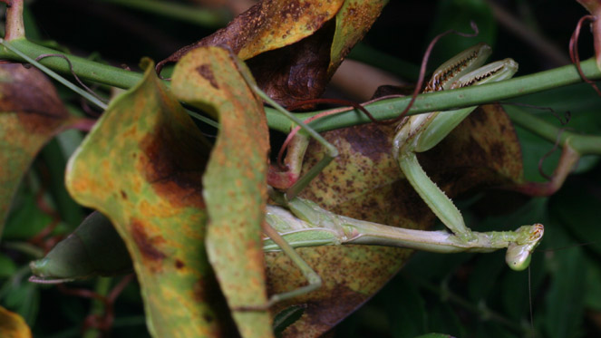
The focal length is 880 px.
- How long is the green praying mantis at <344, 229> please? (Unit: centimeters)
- 8.3 cm
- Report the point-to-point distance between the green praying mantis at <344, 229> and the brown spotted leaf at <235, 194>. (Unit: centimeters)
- 3.5 cm
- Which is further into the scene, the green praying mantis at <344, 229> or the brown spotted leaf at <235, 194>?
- the green praying mantis
